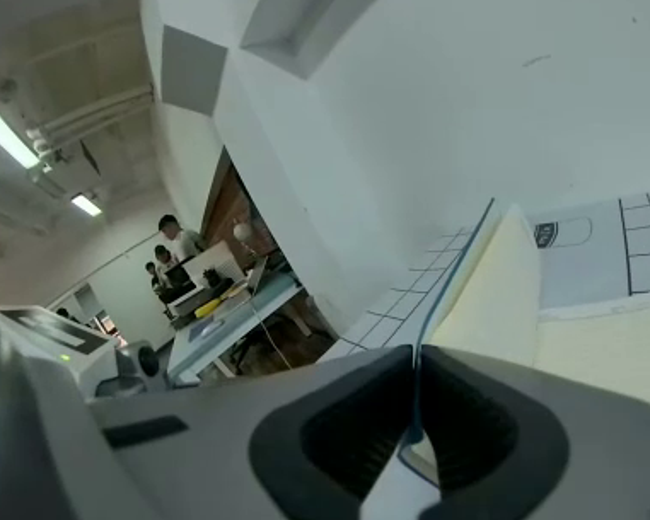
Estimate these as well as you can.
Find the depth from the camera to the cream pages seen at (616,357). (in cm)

About 11.9 centimetres.

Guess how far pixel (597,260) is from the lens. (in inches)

About 8.2 inches.

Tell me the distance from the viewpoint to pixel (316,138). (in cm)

About 71.9 centimetres.

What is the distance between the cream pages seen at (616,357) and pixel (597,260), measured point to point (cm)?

About 16.4 centimetres.

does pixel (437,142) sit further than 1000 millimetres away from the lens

Nope.

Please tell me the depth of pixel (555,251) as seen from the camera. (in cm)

About 27.8 centimetres.

